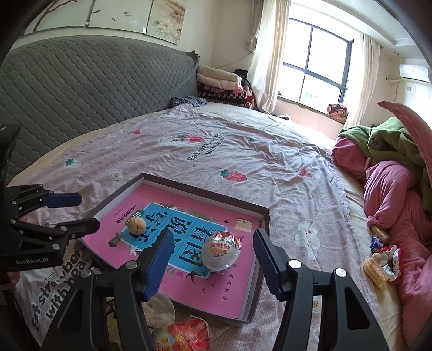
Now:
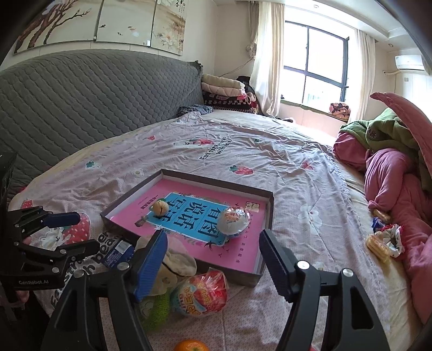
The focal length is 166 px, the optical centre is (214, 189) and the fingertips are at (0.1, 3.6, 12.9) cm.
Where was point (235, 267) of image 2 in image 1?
[220, 313]
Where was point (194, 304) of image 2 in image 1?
out of view
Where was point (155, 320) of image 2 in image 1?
out of view
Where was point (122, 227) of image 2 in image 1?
[91, 250]
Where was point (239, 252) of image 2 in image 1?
[226, 287]
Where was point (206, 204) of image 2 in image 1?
[190, 220]
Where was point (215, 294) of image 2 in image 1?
[196, 346]
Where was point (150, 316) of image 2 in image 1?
out of view
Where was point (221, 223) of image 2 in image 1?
[206, 254]
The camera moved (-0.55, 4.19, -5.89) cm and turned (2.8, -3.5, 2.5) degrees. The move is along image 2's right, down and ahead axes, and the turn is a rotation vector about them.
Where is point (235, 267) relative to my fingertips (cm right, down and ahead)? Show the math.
In image 1: (220, 313)
Lens distortion: too large to triangulate
Depth ≈ 22.6 cm
Right of the camera ≈ 3.2 cm
Down from the camera ≈ 11.7 cm
Offset = (right, down, depth) - fingertips = (3.2, 11.7, 22.6) - (0.1, 3.6, 12.9) = (3.1, 8.1, 9.7) cm
Would closing now pinch that exact spot? no
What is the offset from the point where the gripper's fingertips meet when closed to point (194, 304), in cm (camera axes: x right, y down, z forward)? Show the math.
In image 1: out of view, so can't triangulate
Depth ≈ 14.8 cm
Right of the camera ≈ -2.1 cm
Down from the camera ≈ 12.6 cm
Offset = (right, down, depth) - fingertips = (-2.1, 12.6, 14.8) - (0.1, 3.6, 12.9) = (-2.2, 9.0, 1.9) cm
Would closing now pinch that exact spot? no
